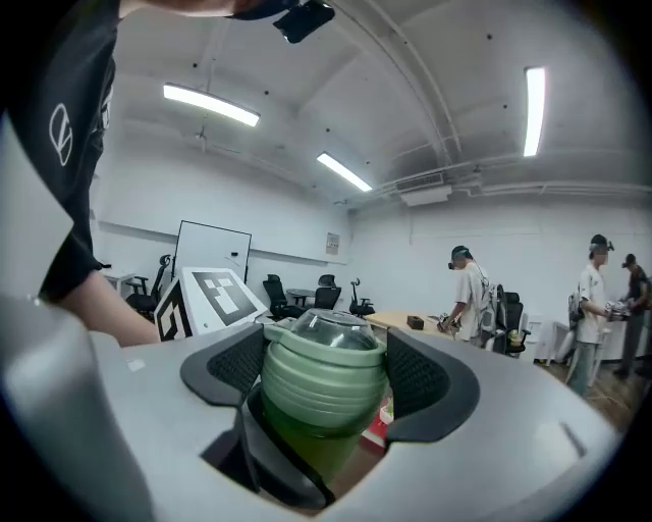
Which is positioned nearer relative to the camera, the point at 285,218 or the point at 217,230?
the point at 217,230

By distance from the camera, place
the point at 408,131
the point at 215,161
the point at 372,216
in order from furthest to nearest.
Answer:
1. the point at 372,216
2. the point at 215,161
3. the point at 408,131

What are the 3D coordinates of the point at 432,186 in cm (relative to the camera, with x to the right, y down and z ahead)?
(195.0, -124.4, 230.7)

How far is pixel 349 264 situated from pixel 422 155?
324.3 centimetres

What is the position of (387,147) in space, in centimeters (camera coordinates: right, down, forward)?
(112.2, -191.4, 229.4)

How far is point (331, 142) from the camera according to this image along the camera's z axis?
92.45 inches

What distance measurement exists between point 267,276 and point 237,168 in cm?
229.9

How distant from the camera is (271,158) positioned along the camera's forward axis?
9.049 feet

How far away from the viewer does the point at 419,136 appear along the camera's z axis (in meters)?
1.887

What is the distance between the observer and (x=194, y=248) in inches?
81.82

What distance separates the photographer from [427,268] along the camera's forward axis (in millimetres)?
2839

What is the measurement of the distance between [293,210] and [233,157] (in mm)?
1711

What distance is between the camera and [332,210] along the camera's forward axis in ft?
13.591

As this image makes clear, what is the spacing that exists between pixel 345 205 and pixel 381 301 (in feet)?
9.083

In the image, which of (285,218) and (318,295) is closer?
(318,295)

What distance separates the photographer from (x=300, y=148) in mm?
2519

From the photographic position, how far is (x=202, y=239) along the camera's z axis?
2163 mm
